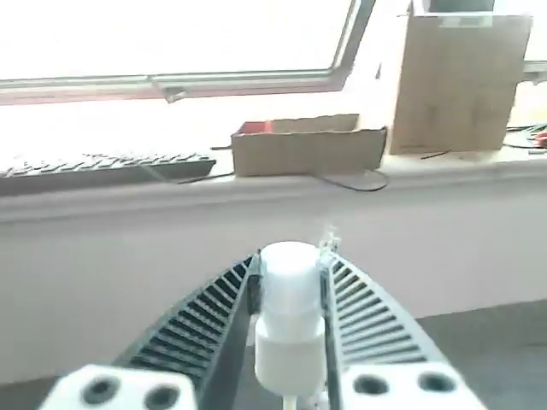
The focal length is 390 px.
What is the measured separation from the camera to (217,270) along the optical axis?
1.745ft

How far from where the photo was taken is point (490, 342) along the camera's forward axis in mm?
554

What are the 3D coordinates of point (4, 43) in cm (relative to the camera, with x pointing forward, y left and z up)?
(64.8, 45.2, 27.0)

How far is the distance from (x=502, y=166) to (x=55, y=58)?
29.41 inches

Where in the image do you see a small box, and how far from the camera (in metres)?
[308, 145], 0.485 metres

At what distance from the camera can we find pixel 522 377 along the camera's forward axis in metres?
0.489

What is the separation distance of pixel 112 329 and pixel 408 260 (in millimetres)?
438

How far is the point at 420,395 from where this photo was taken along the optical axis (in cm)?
7.1

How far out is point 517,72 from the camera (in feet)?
1.789

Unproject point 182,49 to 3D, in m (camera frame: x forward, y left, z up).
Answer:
(0.698, 0.162, 0.278)

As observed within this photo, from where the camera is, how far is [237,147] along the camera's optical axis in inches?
18.61

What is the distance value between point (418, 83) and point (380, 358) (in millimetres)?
534

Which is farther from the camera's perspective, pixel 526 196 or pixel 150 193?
pixel 526 196

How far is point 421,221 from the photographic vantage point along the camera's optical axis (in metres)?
0.574

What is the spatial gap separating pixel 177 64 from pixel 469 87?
0.488m

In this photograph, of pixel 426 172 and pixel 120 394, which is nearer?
pixel 120 394

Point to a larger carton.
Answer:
(457,81)

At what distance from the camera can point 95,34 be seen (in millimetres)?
665

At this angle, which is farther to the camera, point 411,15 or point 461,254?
point 461,254
